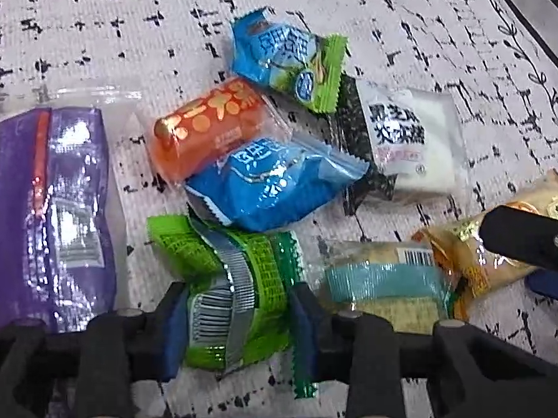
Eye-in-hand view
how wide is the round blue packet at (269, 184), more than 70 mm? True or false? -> false
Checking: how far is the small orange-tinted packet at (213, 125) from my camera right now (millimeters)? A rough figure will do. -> 174 mm
